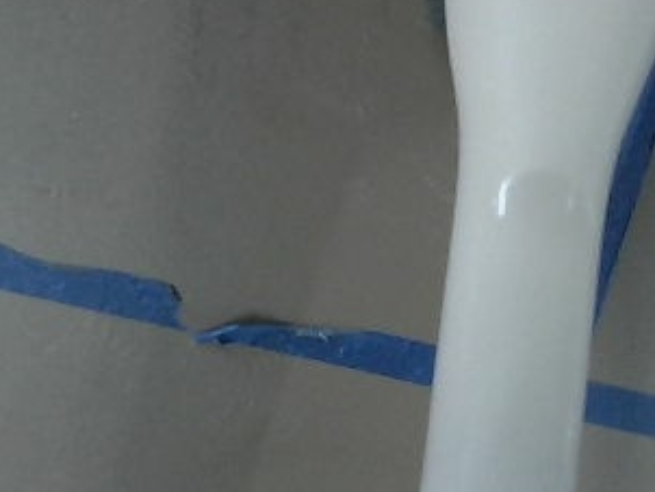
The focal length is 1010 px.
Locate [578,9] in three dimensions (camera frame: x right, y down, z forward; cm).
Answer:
(3.7, -3.5, 14.8)

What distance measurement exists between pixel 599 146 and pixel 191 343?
10.4 centimetres

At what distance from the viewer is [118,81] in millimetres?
205

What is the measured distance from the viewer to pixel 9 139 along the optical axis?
0.21 m

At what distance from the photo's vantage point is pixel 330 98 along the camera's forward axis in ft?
0.67

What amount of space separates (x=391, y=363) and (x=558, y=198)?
0.253 ft

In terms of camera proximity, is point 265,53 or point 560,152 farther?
point 265,53

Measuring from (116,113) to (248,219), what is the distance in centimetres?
3.4

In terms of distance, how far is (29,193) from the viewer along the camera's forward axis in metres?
0.21

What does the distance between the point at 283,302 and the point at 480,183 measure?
0.07 metres

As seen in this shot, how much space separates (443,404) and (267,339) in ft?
0.23

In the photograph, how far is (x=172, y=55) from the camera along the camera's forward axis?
20.3 cm

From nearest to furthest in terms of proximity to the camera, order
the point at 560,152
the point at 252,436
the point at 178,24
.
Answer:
the point at 560,152 → the point at 178,24 → the point at 252,436

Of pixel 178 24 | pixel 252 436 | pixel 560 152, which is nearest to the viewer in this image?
pixel 560 152

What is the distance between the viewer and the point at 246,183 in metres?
0.21

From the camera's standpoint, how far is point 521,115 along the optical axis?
151 mm

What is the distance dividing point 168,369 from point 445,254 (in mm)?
65

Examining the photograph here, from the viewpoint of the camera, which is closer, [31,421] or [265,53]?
[265,53]

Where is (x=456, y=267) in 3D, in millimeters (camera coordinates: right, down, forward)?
(20, 3, 157)

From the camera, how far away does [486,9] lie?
14.9cm

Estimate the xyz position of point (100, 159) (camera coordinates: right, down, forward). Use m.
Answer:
(-0.046, -0.018, 0.209)

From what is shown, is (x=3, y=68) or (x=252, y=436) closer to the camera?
(x=3, y=68)

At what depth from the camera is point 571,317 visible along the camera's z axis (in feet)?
0.51
